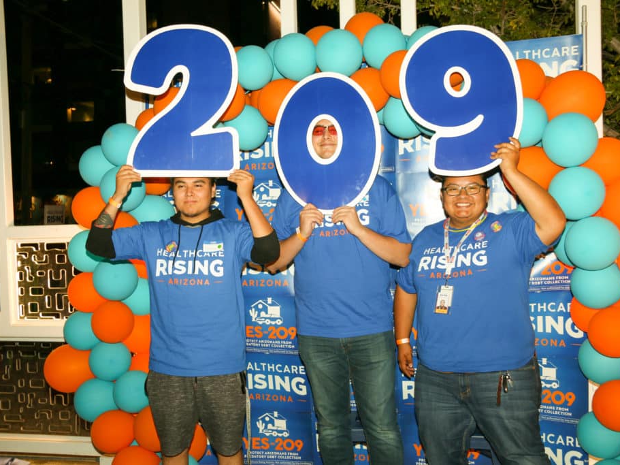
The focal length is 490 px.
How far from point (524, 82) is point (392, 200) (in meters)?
0.89

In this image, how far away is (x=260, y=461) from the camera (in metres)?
3.13

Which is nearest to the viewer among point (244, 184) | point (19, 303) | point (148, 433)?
point (244, 184)

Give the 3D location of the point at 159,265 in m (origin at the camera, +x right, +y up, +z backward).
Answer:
(-0.72, -0.16, -2.39)

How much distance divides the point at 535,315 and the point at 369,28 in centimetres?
186

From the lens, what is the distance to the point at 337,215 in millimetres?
2320

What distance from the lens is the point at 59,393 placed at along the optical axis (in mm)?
4854

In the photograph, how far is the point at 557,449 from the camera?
2.72m

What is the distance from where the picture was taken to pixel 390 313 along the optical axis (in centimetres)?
243

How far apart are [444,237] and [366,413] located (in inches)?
36.5

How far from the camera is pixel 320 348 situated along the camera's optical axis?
2.38 meters

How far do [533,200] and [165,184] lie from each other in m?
2.06

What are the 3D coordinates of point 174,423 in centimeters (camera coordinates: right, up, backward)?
(-63, -88, -230)

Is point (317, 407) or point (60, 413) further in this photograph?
point (60, 413)

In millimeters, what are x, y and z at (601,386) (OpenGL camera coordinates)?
(1446, -762, -2401)

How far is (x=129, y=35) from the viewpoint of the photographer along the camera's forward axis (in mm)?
3434

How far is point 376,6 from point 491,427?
5.25m

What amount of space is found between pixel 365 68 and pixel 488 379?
69.2 inches

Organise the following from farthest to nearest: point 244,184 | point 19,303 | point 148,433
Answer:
point 19,303 → point 148,433 → point 244,184

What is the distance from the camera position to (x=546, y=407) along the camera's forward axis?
2.74 meters

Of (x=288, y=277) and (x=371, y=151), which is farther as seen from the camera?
(x=288, y=277)

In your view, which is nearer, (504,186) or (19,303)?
(504,186)

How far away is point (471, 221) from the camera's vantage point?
2.24 m
